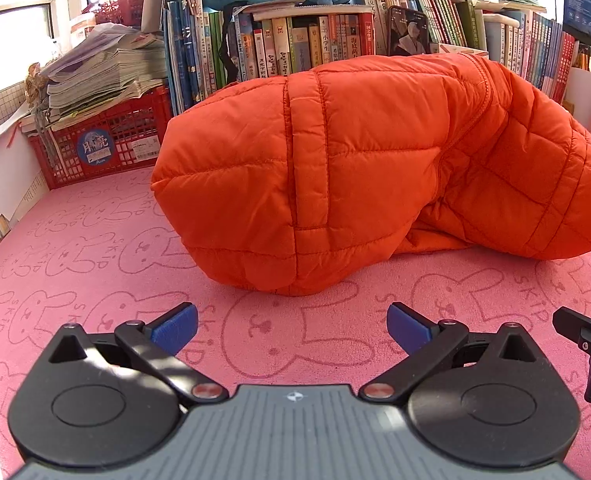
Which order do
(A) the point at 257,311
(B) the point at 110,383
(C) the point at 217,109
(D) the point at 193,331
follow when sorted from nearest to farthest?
(B) the point at 110,383, (D) the point at 193,331, (C) the point at 217,109, (A) the point at 257,311

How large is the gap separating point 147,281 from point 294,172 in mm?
176

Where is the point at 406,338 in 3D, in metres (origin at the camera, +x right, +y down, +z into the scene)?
(0.048, 0.043, 0.115)

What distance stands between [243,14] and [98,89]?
266mm

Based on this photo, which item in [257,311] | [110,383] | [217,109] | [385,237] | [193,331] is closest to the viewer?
[110,383]

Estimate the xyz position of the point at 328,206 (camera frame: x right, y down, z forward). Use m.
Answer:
(0.018, -0.018, 0.157)

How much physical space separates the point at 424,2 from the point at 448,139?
434mm

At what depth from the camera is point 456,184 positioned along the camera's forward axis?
23.1 cm

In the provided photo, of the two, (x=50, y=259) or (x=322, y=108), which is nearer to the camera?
(x=322, y=108)

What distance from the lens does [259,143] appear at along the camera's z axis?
0.473 ft

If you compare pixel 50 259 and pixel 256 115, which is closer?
pixel 256 115

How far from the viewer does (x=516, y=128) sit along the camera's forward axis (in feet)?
0.601

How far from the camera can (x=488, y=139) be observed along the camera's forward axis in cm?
19.5

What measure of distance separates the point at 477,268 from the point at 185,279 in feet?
0.835

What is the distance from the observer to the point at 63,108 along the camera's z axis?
0.357m

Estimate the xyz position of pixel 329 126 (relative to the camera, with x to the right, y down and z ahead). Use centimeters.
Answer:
(1.8, -6.0, 14.5)

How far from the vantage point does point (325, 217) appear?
16.0 centimetres

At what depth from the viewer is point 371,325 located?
18.9 centimetres

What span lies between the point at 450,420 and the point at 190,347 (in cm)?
17.8

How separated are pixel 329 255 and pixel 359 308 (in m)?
0.057

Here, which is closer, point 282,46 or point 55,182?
point 282,46

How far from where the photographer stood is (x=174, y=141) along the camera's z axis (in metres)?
0.156

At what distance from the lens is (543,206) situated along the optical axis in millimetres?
180
